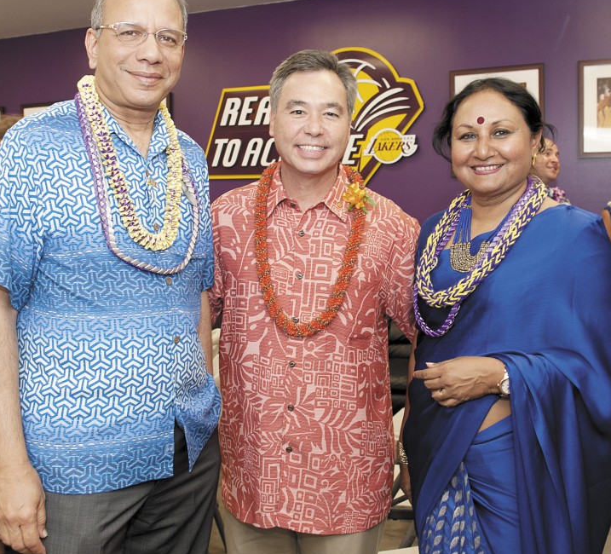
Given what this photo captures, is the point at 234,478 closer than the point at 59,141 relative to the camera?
No

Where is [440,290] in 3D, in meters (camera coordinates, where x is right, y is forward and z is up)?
(0.35, 1.74, -0.03)

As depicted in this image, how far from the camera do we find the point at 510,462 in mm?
1582

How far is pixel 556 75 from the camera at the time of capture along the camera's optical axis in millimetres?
4631

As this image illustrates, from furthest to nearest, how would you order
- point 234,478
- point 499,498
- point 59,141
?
point 234,478 → point 499,498 → point 59,141

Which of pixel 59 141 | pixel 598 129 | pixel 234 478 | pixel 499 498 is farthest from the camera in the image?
pixel 598 129

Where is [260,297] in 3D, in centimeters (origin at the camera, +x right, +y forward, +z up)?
(-12, 183, -6)

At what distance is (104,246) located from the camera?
1.36 metres

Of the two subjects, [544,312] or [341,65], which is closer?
[544,312]

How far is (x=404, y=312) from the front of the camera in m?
1.92

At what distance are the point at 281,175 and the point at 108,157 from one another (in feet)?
2.04

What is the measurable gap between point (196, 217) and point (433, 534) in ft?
3.18

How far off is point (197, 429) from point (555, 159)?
3.58 metres

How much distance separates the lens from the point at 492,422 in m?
1.62

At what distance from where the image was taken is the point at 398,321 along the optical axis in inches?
77.4

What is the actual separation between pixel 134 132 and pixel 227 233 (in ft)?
1.54

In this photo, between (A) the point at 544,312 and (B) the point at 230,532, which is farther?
(B) the point at 230,532

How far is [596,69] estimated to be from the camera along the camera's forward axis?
452 cm

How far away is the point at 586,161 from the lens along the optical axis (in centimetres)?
465

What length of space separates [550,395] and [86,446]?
1.03 m

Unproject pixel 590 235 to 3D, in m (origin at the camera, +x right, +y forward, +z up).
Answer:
(0.67, 1.60, 0.10)

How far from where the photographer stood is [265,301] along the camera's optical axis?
5.92 ft

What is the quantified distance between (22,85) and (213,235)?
5.44 metres
